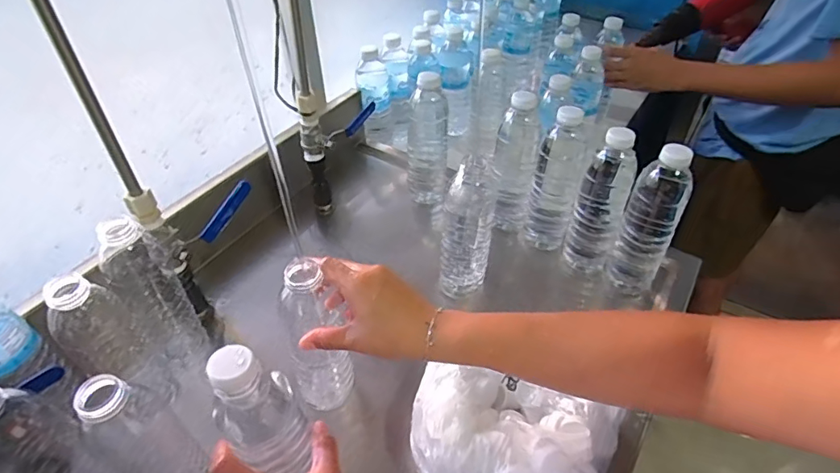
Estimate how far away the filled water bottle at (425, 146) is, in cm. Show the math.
Edge pixels: (429, 71), (426, 204)
Physical size ≈ 19.9 cm
Size in pixels = √((429 - 426)² + (204 - 71)²) = 133 px
Focal length ≈ 490 px
Distance from the camera = focal length × physical size / size in pixels = 490 × 19.9 / 133 = 73.3 cm
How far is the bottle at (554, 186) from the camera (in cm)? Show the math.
Edge pixels: (574, 106), (540, 250)
Physical size ≈ 20.1 cm
Size in pixels = √((574 - 540)² + (250 - 106)²) = 148 px
Distance from the camera = focal length × physical size / size in pixels = 490 × 20.1 / 148 = 66.5 cm
